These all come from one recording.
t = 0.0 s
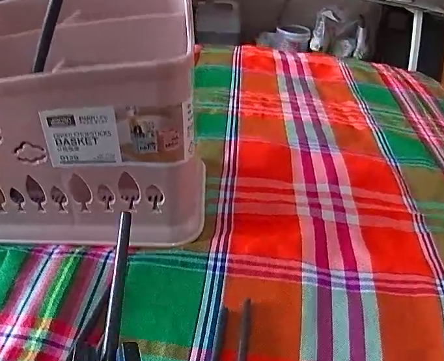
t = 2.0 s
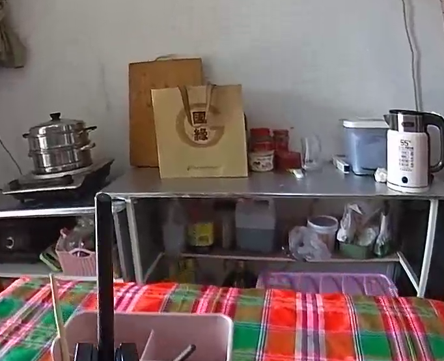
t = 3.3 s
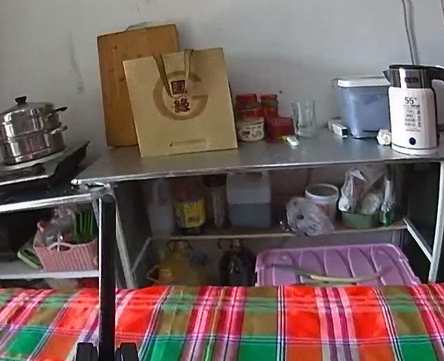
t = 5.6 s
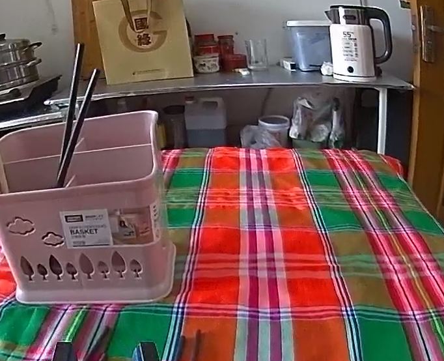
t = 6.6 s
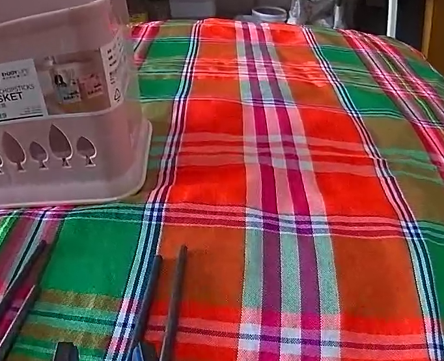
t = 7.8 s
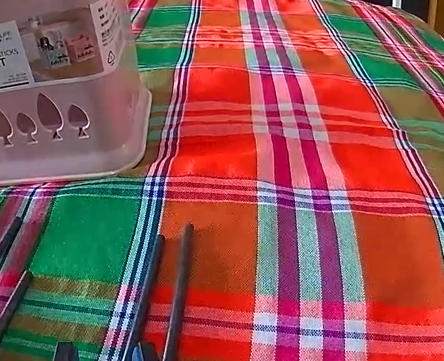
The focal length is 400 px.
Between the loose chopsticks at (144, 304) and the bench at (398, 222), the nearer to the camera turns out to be the loose chopsticks.
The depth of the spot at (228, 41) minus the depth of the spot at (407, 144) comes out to 116 mm.
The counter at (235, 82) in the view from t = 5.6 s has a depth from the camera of 1217 mm.
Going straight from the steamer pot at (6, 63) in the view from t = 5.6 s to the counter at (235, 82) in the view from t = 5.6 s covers 822 mm.
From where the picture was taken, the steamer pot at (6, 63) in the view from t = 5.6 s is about 1287 mm away.
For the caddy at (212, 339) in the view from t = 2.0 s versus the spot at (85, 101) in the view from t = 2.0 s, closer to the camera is the caddy at (212, 339) in the view from t = 2.0 s.
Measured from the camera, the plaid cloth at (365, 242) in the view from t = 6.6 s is 191 mm away.
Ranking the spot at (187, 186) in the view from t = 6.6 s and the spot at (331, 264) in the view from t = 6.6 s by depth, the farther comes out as the spot at (187, 186) in the view from t = 6.6 s.
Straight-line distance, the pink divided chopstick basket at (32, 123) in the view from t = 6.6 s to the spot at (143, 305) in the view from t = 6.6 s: 110 mm.
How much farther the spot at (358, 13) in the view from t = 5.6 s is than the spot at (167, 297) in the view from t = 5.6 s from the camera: 797 mm.
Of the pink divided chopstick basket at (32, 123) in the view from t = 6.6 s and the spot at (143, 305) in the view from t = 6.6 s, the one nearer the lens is the spot at (143, 305) in the view from t = 6.6 s.
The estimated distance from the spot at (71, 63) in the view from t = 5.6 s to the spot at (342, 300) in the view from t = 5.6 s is 1586 mm.
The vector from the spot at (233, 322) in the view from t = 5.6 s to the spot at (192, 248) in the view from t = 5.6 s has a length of 116 mm.
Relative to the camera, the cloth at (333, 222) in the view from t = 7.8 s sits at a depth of 169 mm.
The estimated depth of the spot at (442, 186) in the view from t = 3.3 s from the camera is 1044 mm.
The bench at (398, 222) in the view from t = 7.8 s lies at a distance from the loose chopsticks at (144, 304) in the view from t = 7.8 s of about 117 mm.
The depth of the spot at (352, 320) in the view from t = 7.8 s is 134 mm.
